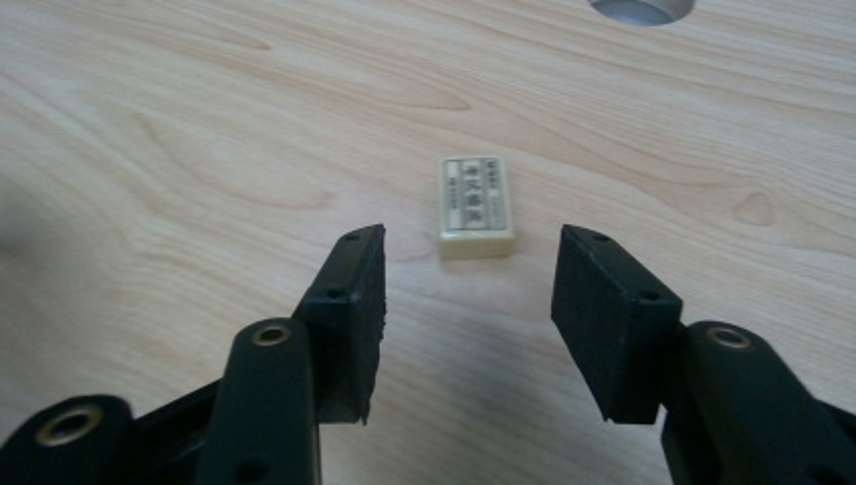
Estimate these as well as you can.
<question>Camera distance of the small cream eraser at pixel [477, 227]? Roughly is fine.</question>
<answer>Roughly 13cm.</answer>
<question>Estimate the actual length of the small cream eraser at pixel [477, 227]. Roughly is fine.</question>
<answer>Roughly 3cm.</answer>
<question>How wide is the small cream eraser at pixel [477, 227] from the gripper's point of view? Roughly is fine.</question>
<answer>Roughly 2cm.</answer>
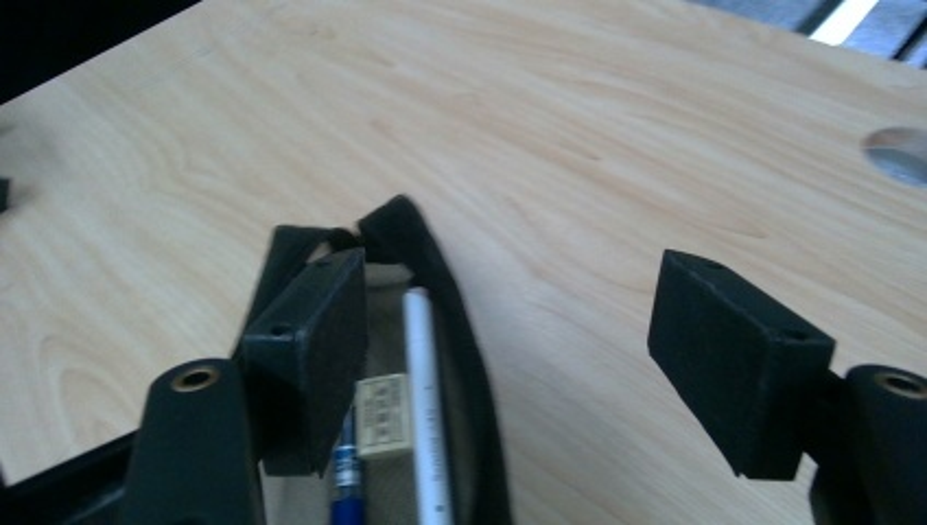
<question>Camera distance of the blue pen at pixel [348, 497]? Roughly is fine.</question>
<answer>Roughly 19cm.</answer>
